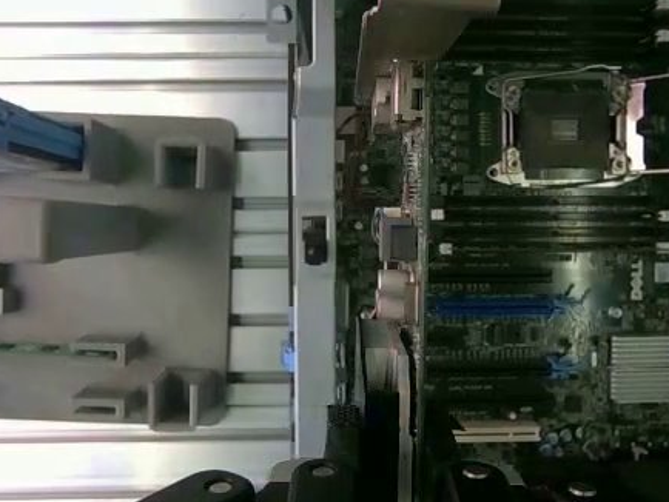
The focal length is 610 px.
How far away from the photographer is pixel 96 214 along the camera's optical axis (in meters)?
0.342

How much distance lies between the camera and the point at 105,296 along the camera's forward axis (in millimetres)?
417

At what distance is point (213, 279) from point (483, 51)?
234mm

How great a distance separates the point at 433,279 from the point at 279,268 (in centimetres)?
10.5

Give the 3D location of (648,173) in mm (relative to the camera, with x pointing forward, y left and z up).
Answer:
(375, -200, 49)

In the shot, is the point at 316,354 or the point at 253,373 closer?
the point at 316,354

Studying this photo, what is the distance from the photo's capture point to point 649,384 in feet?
1.287

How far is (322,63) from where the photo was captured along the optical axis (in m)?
0.259

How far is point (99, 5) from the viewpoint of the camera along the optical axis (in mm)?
414

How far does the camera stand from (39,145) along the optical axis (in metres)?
0.328

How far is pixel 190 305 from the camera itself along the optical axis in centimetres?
41.7

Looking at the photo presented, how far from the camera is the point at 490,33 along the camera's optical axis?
0.387m

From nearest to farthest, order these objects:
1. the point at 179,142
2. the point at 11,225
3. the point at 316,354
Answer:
1. the point at 316,354
2. the point at 11,225
3. the point at 179,142

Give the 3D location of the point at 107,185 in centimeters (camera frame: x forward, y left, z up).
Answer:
(41.2, 15.2, 4.4)

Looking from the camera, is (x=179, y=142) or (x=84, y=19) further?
(x=84, y=19)

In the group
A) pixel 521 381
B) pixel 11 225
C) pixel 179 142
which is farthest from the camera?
pixel 521 381

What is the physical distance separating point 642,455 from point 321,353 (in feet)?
0.889

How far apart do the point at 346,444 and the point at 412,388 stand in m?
0.021

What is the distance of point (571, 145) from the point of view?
0.388m

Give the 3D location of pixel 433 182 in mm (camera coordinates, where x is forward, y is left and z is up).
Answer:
(393, -65, 45)

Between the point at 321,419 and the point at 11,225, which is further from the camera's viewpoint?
the point at 11,225

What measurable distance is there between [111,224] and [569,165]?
0.950 feet

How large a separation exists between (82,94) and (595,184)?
0.349m
